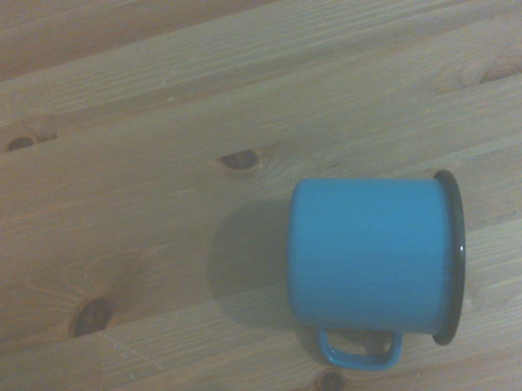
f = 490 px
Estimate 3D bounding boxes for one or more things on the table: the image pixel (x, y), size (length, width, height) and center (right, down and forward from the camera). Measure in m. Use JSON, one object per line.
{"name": "blue enamel mug", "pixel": [364, 254], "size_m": [0.094, 0.076, 0.088], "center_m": [0.055, 0.043, 0.262]}

